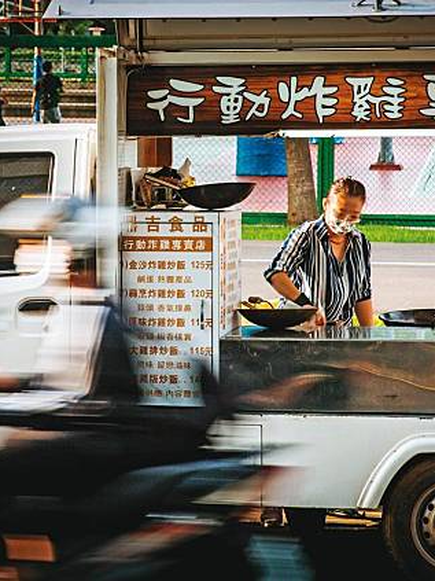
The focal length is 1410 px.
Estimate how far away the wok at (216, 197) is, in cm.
695.3
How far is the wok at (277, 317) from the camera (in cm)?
693.0
